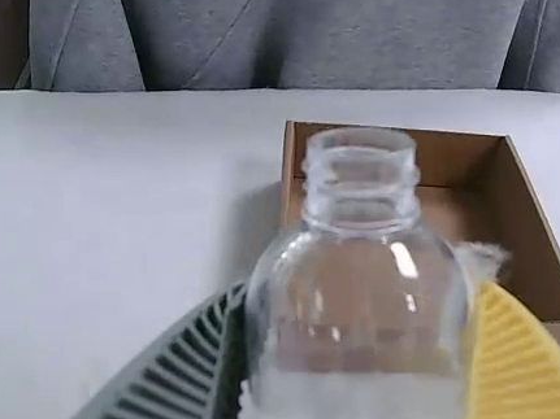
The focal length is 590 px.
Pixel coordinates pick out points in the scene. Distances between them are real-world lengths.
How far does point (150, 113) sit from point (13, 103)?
0.11 meters

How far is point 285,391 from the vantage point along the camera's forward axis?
10.6 cm

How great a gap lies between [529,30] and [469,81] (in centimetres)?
6.4

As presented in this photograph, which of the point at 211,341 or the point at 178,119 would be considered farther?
the point at 178,119

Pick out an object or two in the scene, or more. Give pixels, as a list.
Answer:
- clear bottle (359, 249)

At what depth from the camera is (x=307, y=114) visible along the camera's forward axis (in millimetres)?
462

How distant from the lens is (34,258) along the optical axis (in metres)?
0.36

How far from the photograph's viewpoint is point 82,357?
31.4 centimetres

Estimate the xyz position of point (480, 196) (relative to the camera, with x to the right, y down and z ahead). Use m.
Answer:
(0.138, -0.009, 0.396)

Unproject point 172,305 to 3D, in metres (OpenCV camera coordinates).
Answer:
(-0.059, 0.052, 0.334)

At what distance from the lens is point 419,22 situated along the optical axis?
46.2cm

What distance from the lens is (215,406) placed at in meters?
0.09

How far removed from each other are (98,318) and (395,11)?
314 millimetres

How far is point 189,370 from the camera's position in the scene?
96 millimetres

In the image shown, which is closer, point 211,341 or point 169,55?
point 211,341

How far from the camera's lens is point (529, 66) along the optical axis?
0.49 meters

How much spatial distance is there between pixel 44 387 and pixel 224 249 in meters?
0.12

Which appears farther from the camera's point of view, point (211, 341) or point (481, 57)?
point (481, 57)
